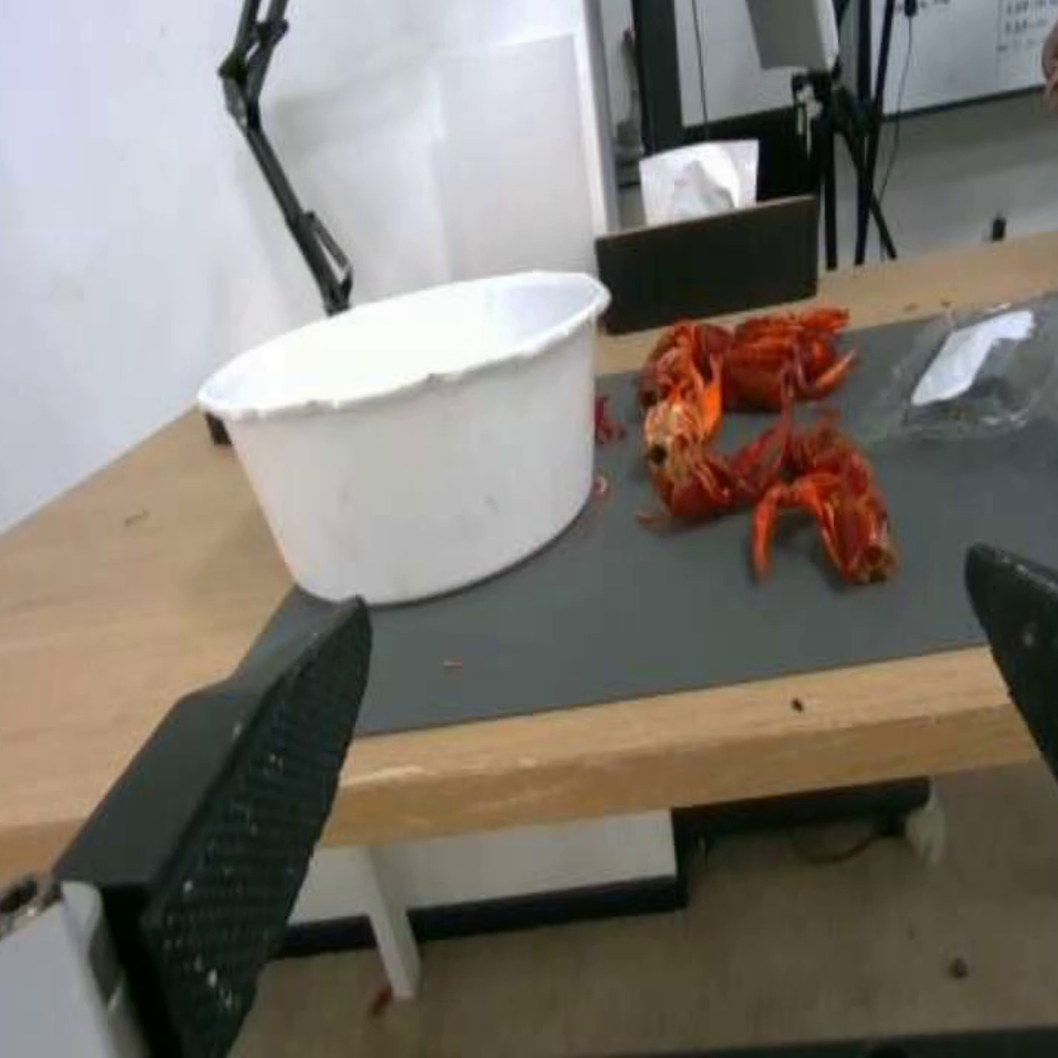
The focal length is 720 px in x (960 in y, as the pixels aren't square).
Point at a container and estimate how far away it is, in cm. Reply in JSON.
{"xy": [413, 428], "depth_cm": 32.7}
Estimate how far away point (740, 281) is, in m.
0.748
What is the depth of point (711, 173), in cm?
76.8
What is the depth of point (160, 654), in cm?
37.8
